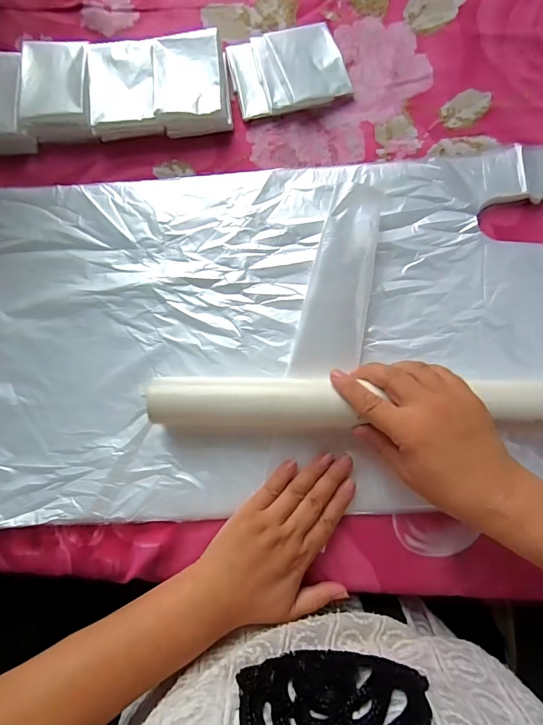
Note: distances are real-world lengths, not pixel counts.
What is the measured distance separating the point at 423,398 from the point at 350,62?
13.37 inches

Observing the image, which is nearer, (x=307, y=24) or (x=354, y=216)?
(x=354, y=216)

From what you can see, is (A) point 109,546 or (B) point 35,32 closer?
(A) point 109,546

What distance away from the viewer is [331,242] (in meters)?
0.339

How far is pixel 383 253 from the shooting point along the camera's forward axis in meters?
0.358

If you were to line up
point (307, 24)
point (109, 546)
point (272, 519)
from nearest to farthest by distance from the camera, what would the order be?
point (272, 519) → point (109, 546) → point (307, 24)

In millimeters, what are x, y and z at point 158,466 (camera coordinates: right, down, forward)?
(-99, 91, 347)

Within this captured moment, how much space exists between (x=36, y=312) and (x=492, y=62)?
0.491 meters

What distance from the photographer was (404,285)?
1.162 ft

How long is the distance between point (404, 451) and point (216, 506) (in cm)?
16.6

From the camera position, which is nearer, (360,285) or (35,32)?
(360,285)

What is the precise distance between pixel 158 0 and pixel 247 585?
55.7 centimetres

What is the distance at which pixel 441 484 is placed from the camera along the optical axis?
26.4 cm

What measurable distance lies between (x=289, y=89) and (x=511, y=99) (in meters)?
0.210

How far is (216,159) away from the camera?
15.17 inches

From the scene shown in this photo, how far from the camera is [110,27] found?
1.332ft

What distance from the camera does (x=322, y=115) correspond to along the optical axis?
0.383m

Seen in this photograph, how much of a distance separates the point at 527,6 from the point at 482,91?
0.099 m

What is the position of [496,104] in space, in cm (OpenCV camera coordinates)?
(21.2, -24.4, 37.5)

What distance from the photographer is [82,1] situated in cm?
40.9

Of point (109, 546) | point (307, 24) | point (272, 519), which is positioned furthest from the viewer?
point (307, 24)

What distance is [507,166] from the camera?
1.166 ft

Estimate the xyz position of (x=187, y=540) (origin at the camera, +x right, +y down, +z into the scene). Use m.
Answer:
(-0.072, 0.152, 0.339)
